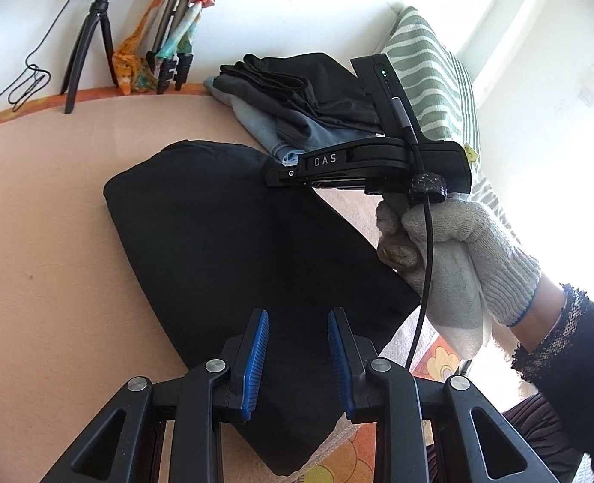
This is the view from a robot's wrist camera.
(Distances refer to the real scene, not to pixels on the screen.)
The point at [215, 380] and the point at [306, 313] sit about 108 mm from each other.
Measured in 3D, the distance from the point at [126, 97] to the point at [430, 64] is 692 mm.
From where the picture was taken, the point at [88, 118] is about 252 mm away.
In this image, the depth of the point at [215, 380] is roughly 69 mm.
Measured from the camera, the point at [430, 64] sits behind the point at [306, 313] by 335 mm.
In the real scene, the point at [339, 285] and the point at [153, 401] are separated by 146 mm, point to point.
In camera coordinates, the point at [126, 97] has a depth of 316 mm.
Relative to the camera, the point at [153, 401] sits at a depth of 61 mm.
